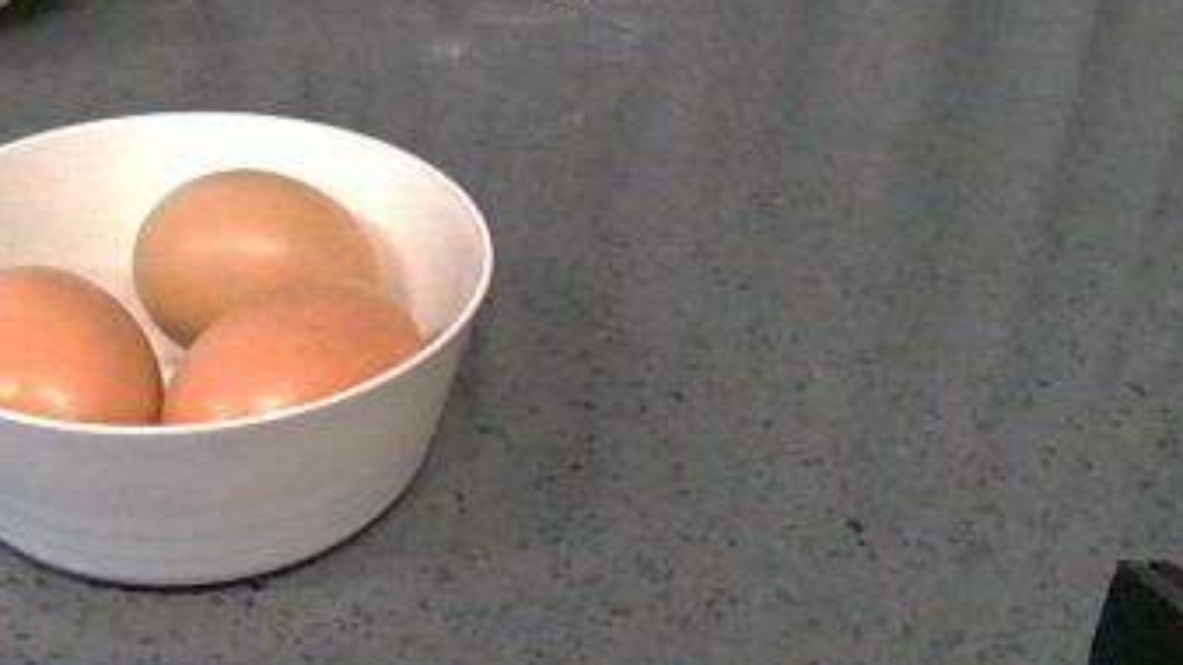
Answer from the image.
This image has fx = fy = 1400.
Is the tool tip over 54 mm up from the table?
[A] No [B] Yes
B
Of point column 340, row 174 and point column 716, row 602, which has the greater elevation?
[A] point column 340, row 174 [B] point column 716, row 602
A
